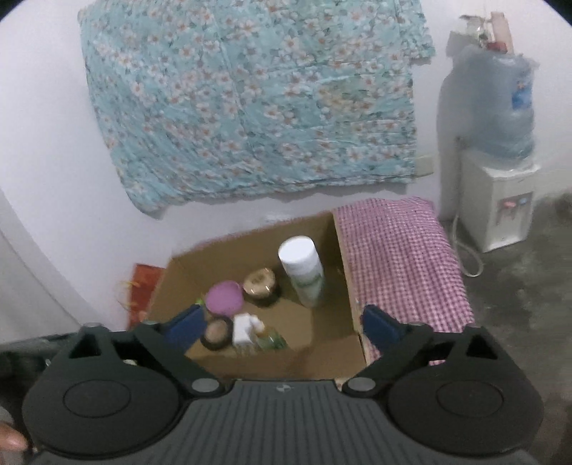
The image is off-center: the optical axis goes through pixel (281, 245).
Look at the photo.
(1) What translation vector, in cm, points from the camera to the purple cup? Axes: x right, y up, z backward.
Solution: (-10.5, -9.7, -46.0)
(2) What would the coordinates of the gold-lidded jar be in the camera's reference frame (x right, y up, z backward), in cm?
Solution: (-3.9, -6.4, -42.4)
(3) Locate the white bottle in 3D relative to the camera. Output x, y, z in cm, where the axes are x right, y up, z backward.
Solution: (2.4, -3.8, -34.5)
